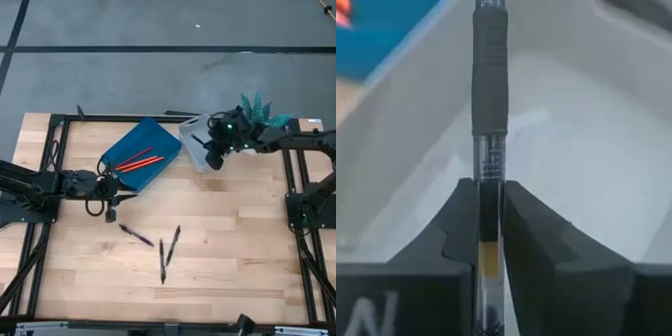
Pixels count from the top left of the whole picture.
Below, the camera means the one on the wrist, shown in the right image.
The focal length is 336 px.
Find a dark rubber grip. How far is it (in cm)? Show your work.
Pixel: (489, 78)
Edge pixels: (490, 6), (490, 134)
Apparent size = 134 − 6 = 128 px
Actual size ≈ 3.5 cm
Depth = focal length × actual size / apparent size = 336 × 3.5 / 128 = 9.2 cm
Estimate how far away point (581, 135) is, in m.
0.20
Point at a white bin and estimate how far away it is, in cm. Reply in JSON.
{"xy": [591, 161], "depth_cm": 18.9}
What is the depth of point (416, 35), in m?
0.13
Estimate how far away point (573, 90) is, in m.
0.20
